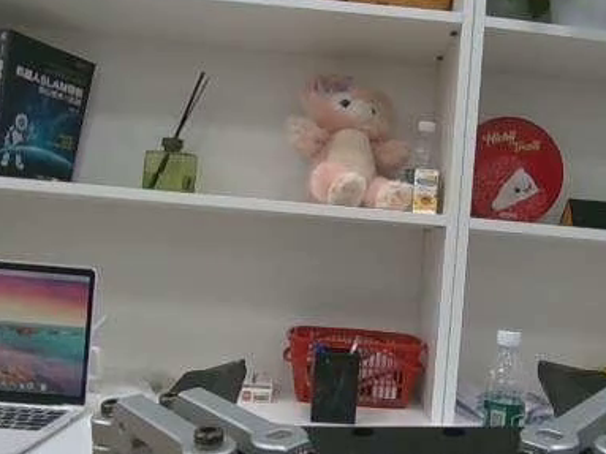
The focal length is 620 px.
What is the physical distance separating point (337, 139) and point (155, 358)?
1.809 feet

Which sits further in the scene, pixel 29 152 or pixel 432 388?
pixel 29 152

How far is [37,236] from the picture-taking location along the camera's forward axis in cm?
125.0

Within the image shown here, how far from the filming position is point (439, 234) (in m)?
1.058

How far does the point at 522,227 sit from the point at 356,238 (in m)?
0.349

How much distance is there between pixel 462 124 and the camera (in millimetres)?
992

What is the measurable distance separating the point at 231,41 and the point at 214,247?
0.400 metres

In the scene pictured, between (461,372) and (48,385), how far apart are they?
0.734 m

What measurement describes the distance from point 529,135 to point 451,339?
44.2 cm

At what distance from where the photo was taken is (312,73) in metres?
1.233

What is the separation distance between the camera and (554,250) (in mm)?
1206

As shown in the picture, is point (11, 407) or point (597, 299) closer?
point (11, 407)

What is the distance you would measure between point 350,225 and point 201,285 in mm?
313

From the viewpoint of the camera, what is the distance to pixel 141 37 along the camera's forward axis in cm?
124.1

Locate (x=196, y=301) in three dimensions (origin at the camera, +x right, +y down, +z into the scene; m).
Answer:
(-0.205, 0.145, 1.229)

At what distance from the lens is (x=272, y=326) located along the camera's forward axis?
122.1cm

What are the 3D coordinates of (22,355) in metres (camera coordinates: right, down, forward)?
(-0.396, 0.182, 0.912)

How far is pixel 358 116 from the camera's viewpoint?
3.655 ft

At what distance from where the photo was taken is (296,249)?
1.223m

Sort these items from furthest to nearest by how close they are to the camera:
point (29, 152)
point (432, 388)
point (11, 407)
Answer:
point (29, 152) → point (432, 388) → point (11, 407)

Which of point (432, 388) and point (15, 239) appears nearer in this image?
point (432, 388)

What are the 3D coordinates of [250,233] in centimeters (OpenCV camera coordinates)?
(-10.1, 1.3, 122.8)

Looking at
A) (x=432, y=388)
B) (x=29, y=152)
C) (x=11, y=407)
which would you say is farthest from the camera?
(x=29, y=152)
